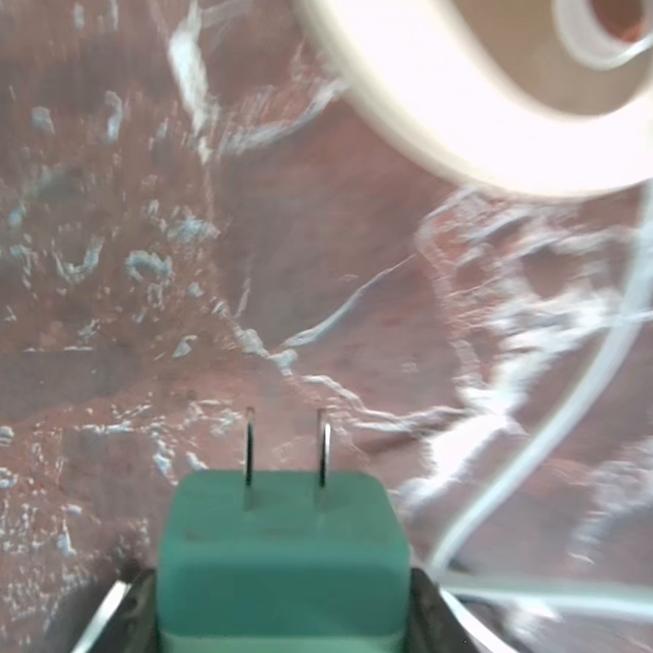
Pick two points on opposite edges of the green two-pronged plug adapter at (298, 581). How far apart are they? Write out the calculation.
Real span: about 3.9 cm
Opposite edges: (157, 581), (409, 581)
Span in the image = 409 - 157 = 252 px
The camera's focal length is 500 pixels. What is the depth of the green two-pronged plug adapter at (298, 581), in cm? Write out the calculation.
Depth = focal length * real span / span in the image = 500 * 3.9 / 252 = 7.7 cm
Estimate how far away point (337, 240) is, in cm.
18.8
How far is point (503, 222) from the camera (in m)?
0.194
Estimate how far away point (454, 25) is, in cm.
16.7
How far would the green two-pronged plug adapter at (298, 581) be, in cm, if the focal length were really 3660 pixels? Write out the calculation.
Depth = focal length * real span / span in the image = 3660 * 3.9 / 252 = 56.6 cm
